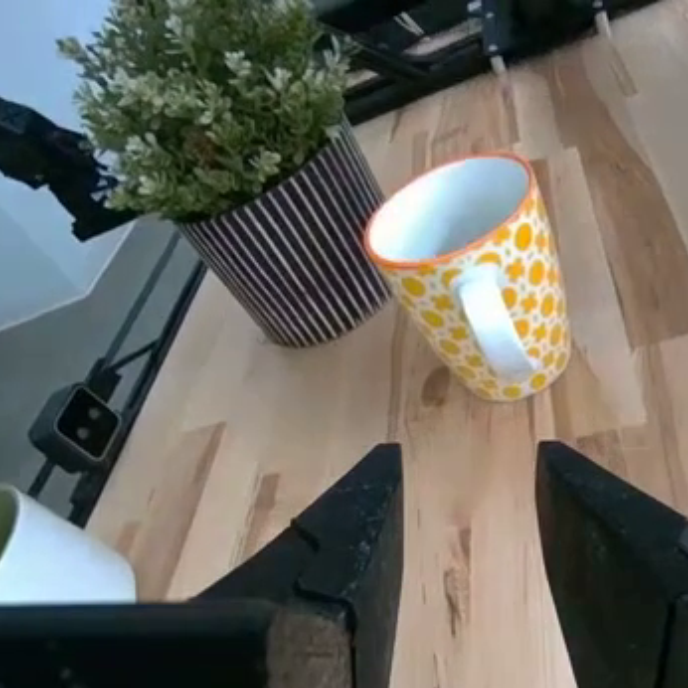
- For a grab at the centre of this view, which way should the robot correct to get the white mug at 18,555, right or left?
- left
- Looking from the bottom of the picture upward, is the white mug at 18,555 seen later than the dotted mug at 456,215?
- no
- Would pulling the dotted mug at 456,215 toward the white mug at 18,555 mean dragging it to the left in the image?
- yes
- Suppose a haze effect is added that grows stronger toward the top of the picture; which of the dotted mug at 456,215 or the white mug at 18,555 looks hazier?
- the dotted mug
